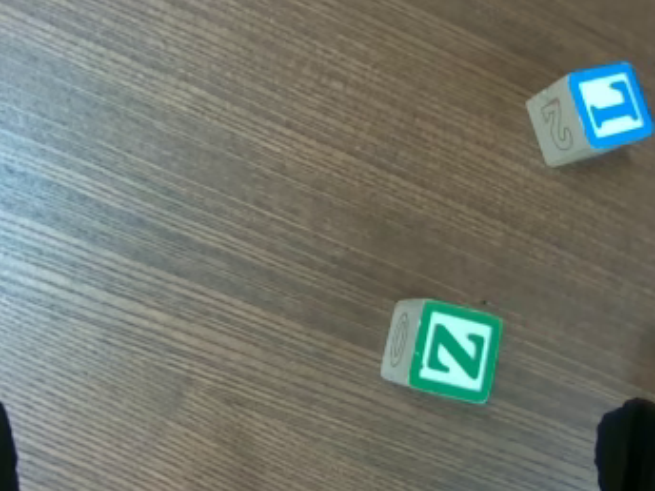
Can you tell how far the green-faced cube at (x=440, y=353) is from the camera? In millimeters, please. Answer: 208
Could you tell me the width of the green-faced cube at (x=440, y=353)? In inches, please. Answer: 1.5
